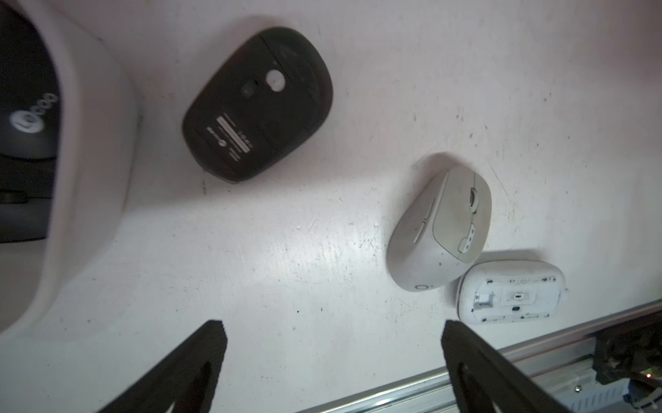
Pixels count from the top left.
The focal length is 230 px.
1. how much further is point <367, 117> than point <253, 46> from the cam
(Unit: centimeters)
5.0 centimetres
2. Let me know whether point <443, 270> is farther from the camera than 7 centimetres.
yes
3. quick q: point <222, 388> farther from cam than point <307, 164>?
yes
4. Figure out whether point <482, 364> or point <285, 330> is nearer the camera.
point <482, 364>
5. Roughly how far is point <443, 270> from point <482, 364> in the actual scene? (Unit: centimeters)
10.9 centimetres
